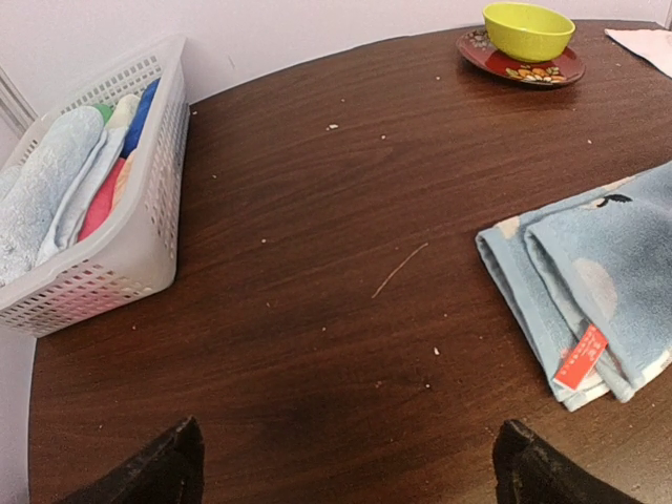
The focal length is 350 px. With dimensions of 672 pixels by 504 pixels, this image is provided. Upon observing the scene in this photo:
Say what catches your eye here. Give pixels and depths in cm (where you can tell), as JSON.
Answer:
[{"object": "red plate", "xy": [525, 74], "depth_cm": 32.4}, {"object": "yellow bowl", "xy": [527, 29]}, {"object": "basket", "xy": [114, 252], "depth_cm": 18.7}]

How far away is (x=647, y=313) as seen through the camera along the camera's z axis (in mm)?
165

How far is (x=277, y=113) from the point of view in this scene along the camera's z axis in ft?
1.197

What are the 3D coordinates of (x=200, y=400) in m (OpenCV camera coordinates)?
(-0.096, 0.092, 0.210)

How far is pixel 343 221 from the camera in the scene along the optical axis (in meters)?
0.265

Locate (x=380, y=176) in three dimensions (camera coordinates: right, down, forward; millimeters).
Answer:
(29, -70, 283)

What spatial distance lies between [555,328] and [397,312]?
9.9 cm

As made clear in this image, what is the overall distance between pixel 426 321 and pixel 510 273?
60mm

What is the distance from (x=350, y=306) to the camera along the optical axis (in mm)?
227

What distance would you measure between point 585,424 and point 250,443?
19.9cm

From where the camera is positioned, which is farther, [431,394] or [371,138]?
[371,138]

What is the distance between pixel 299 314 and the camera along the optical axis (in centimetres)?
23.0

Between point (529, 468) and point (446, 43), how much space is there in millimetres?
485

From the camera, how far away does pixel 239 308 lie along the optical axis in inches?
9.51

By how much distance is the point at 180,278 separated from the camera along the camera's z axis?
26.6 centimetres

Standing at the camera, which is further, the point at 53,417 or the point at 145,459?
the point at 53,417

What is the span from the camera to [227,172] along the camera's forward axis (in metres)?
0.325

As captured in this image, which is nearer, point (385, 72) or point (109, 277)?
point (109, 277)
